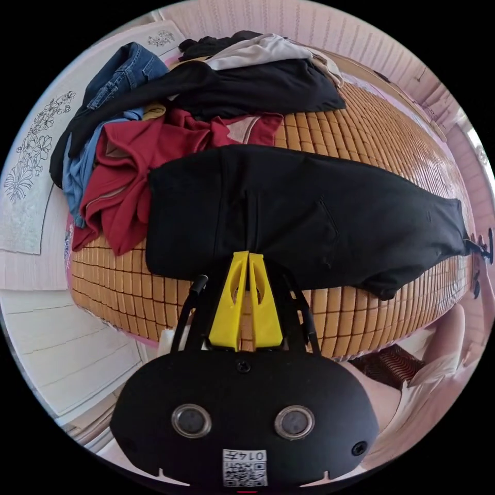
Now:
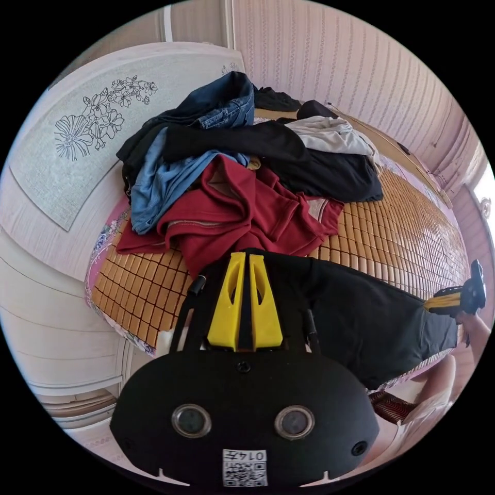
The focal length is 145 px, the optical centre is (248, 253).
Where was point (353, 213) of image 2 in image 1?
[300, 125]
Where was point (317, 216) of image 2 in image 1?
[243, 138]
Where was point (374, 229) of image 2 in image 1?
[335, 141]
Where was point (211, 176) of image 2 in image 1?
[104, 148]
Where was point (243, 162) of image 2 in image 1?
[135, 117]
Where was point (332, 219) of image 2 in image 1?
[265, 136]
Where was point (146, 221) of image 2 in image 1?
[79, 215]
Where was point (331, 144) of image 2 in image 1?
[249, 56]
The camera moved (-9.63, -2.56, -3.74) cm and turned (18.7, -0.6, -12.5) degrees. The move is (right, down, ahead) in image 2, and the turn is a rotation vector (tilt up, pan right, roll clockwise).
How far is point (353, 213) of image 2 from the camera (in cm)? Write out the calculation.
Same point in image 1: (300, 125)
Lens distortion: too large to triangulate
Depth ≈ 23.2 cm
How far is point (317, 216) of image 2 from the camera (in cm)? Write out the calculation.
Same point in image 1: (243, 138)
Lens distortion: too large to triangulate
Depth ≈ 22.4 cm
